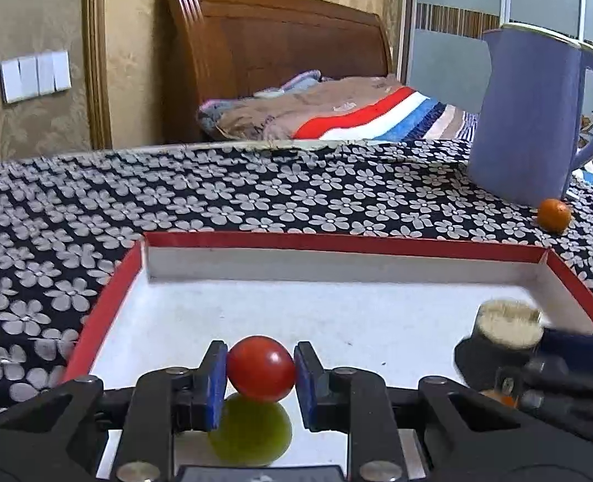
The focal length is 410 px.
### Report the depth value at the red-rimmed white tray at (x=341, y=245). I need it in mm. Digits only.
281

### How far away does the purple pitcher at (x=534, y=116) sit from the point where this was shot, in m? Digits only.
0.453

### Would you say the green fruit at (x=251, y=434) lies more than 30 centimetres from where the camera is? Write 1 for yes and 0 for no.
0

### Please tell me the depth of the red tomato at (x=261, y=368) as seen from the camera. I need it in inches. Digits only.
5.2

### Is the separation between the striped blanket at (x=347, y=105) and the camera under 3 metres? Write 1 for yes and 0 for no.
1

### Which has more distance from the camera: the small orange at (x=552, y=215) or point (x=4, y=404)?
small orange at (x=552, y=215)

